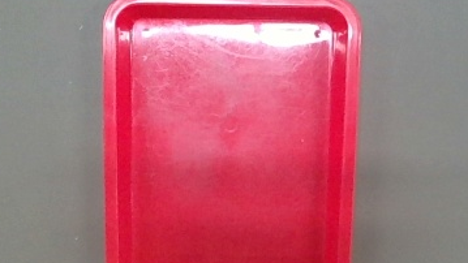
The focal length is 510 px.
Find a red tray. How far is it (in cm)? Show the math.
Location: (228, 147)
Edge pixels: (105, 146), (356, 151)
Apparent size = √((356 − 105)² + (151 − 146)²) = 251 px
Physical size ≈ 26.4 cm
Distance = focal length × physical size / apparent size = 510 × 26.4 / 251 = 53.6 cm
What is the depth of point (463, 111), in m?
0.552
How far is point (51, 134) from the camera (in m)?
0.561
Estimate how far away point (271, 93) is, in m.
0.550
